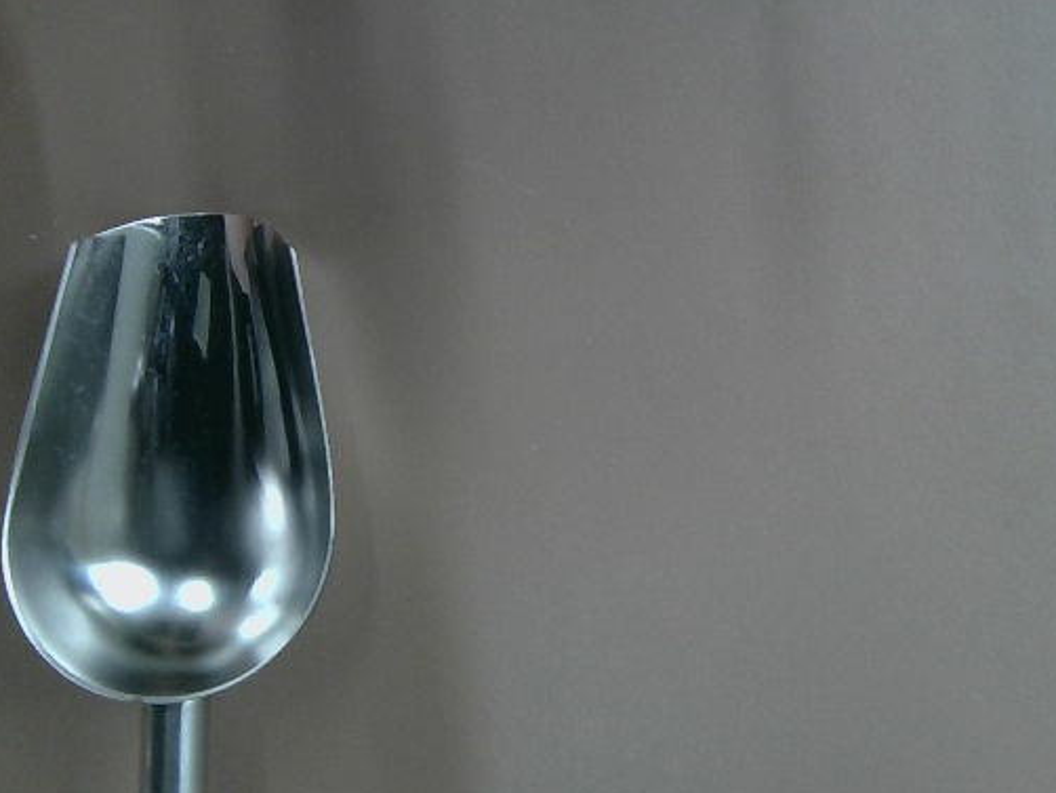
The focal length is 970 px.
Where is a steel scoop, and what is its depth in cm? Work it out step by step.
Pixel: (165, 489)
Edge pixels: (6, 515), (324, 577)
Apparent span = √((324 − 6)² + (577 − 515)²) = 324 px
Actual span ≈ 9.7 cm
Distance from the camera = focal length × actual span / apparent span = 970 × 9.7 / 324 = 29.0 cm
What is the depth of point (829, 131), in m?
0.329
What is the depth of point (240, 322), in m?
0.309
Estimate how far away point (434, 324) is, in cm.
33.0
